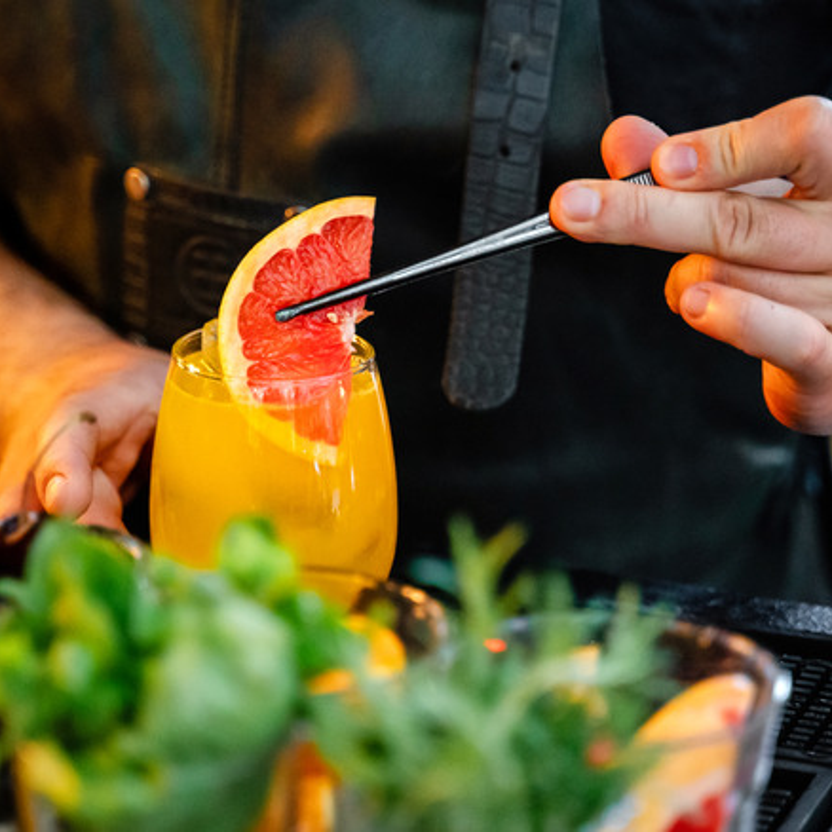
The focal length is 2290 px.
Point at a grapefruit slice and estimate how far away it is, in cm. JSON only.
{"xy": [304, 340], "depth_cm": 80.5}
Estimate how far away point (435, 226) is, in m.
1.023
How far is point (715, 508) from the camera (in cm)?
110.4
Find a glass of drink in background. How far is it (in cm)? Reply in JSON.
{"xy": [274, 460], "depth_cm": 78.1}
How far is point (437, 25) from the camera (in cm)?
98.6
